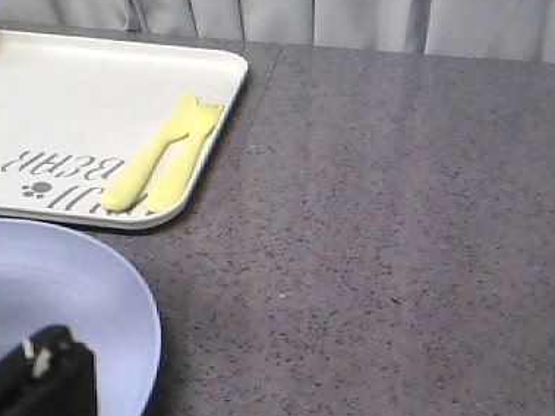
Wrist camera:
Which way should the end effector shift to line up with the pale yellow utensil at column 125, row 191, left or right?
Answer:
Hmm, left.
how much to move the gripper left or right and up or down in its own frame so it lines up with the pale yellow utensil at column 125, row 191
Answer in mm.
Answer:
To center the pale yellow utensil at column 125, row 191 on the tool axis, the gripper moves 131 millimetres to the left and 115 millimetres down.
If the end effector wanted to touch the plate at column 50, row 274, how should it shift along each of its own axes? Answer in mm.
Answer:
In the end effector's own frame, reaching the plate at column 50, row 274 takes a move of 153 millimetres to the left, 131 millimetres down and 273 millimetres forward.
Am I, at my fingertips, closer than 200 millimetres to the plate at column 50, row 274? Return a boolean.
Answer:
false
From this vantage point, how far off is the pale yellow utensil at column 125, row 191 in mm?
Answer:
The pale yellow utensil at column 125, row 191 sits about 498 millimetres away.
